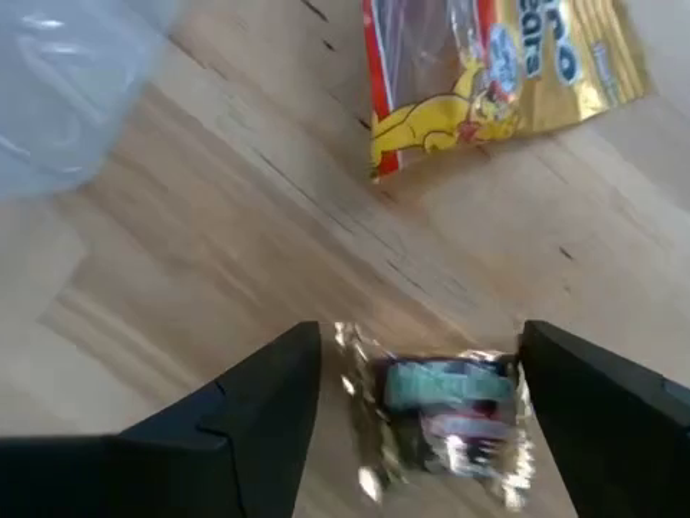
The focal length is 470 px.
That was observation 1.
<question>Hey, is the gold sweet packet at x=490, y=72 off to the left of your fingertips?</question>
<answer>nope</answer>
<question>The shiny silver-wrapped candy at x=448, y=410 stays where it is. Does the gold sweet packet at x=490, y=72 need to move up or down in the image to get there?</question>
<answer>down</answer>
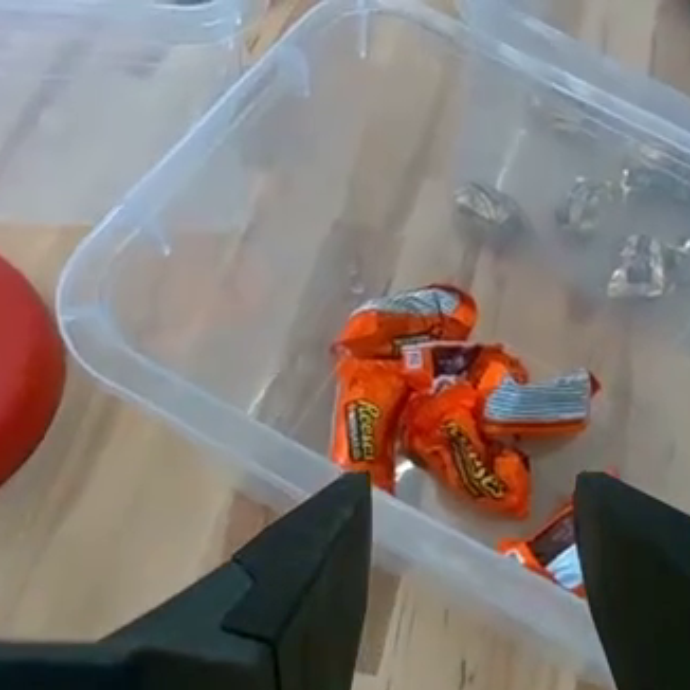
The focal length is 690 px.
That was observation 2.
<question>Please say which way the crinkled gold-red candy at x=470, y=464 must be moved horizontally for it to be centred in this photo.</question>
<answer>left</answer>
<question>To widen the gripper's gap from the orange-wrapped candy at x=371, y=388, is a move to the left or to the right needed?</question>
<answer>right</answer>
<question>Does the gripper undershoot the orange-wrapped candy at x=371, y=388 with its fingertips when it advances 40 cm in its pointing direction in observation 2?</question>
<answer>nope</answer>
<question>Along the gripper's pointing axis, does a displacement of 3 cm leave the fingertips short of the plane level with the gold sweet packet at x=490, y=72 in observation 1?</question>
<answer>nope</answer>
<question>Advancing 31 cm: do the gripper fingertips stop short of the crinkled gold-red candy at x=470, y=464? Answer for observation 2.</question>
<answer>nope</answer>
